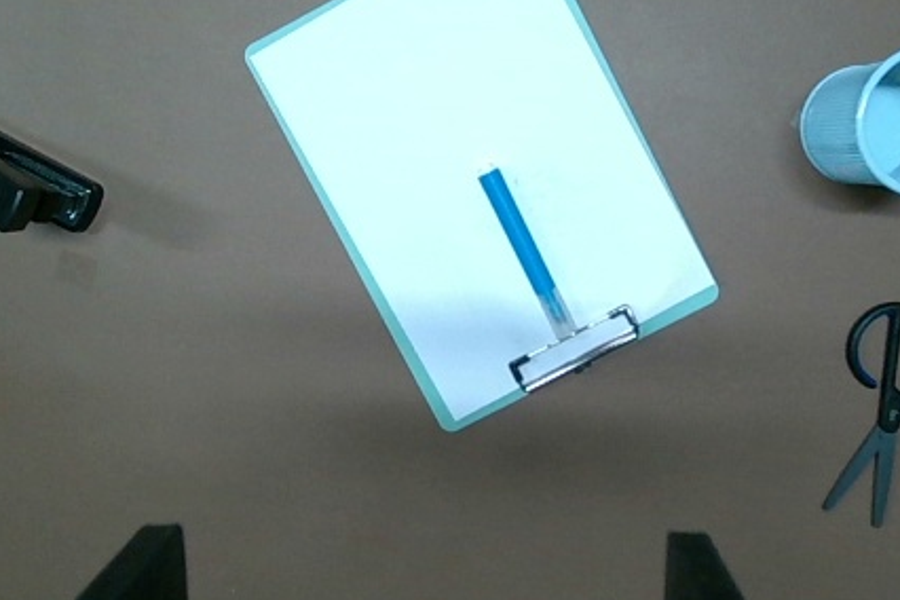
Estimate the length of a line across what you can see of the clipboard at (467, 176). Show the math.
Physical size ~ 21.9 cm
Edge pixels: (342, 239), (622, 99)
Size in pixels = sqrt((622 - 342)**2 + (239 - 99)**2) = 313 px
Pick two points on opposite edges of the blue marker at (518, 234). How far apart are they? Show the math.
Physical size ~ 12.8 cm
Edge pixels: (487, 171), (567, 334)
Size in pixels = sqrt((567 - 487)**2 + (334 - 171)**2) = 182 px
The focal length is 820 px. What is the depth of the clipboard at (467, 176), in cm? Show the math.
Depth = focal length * physical size / size in pixels = 820 * 21.9 / 313 = 57.4 cm
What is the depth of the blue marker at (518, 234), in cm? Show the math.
Depth = focal length * physical size / size in pixels = 820 * 12.8 / 182 = 57.7 cm
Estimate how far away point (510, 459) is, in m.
0.596
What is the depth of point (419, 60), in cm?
56.9
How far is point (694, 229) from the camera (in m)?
0.576
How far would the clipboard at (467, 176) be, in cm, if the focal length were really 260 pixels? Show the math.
Depth = focal length * physical size / size in pixels = 260 * 21.9 / 313 = 18.2 cm
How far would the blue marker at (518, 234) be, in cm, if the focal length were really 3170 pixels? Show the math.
Depth = focal length * physical size / size in pixels = 3170 * 12.8 / 182 = 222.9 cm
